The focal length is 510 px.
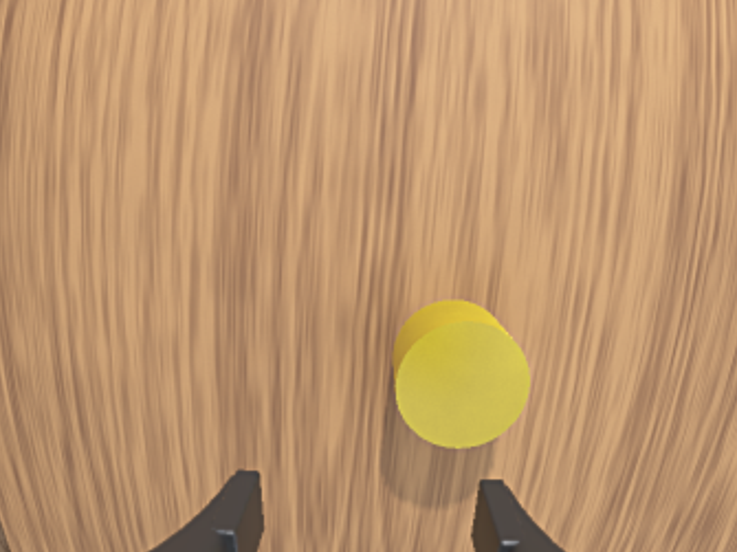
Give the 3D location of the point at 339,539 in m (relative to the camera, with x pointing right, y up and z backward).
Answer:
(-0.015, -0.137, -0.244)

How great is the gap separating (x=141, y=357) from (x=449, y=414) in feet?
0.480

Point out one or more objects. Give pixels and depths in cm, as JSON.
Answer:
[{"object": "cylinder", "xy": [458, 374], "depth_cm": 18.8}]

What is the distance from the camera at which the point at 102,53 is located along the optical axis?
204 mm

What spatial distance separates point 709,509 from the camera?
239mm

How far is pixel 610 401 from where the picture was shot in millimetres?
228

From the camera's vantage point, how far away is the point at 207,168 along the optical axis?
8.39 inches

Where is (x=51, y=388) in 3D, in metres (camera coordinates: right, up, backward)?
(-0.169, -0.055, -0.232)

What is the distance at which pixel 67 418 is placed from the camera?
0.235 meters

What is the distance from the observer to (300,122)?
0.210 metres

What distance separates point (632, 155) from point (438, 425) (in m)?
0.148

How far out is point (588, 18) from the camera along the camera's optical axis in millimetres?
198

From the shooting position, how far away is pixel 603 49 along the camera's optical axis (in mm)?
200
